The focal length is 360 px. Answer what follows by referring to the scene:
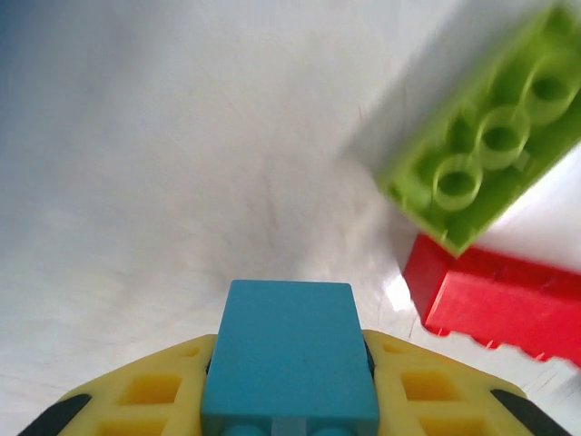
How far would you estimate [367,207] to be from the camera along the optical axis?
0.128 metres

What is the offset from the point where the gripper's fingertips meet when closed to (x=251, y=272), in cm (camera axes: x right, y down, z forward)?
(-1.4, -1.4, 4.9)

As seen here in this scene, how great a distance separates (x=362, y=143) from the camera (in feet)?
0.398

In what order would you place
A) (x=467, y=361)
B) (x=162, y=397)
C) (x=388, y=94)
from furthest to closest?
(x=467, y=361), (x=388, y=94), (x=162, y=397)

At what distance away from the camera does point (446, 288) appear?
0.101 metres

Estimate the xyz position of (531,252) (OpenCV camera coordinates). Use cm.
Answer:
(8.8, 1.2, 12.7)

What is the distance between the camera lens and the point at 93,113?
0.128 m

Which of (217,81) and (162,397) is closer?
(162,397)

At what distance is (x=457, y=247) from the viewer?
10.6 centimetres

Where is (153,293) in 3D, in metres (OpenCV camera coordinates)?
(-0.055, 0.032, 0.150)

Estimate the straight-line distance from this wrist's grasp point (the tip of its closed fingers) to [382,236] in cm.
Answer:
5.9

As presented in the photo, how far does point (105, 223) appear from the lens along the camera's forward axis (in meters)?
0.142

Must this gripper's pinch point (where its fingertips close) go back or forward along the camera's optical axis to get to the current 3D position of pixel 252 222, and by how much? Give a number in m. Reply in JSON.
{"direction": "forward", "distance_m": 0.042}

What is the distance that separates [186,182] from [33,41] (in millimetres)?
71

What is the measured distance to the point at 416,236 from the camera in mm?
130

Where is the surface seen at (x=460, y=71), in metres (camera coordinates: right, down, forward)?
(0.055, -0.046, 0.111)

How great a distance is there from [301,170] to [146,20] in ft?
0.234

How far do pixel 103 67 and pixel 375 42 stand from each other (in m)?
0.092

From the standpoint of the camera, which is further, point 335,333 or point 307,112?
point 307,112

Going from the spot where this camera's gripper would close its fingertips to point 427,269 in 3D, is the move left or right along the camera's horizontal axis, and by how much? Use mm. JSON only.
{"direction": "right", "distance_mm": 44}

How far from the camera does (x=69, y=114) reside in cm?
12.9

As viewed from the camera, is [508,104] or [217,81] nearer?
[508,104]

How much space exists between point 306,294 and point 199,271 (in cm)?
6.9

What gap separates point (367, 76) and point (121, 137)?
0.089 metres

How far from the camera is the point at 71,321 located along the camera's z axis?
160 mm

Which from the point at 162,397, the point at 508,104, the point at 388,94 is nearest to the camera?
the point at 162,397

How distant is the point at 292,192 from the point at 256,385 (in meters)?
0.078
